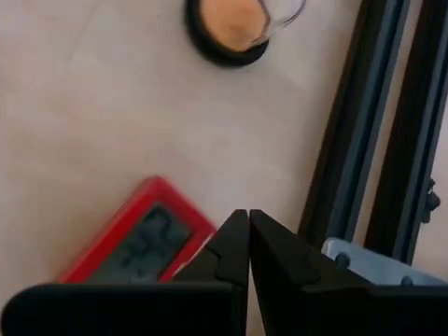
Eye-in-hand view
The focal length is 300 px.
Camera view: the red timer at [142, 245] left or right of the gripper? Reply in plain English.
I'd say left.
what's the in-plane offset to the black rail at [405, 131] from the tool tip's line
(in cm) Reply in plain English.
10.9 cm right and 1.1 cm up, then it's aligned.
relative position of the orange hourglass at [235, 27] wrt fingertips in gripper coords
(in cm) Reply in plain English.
Roughly 0.3 cm left, 6.8 cm up and 5.5 cm forward.
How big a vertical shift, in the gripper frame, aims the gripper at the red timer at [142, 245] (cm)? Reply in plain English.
That's 1.5 cm down, gripper frame.
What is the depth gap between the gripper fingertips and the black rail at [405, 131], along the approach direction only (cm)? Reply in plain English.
Something like 9.4 cm.
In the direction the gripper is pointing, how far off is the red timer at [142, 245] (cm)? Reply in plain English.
0.6 cm more.
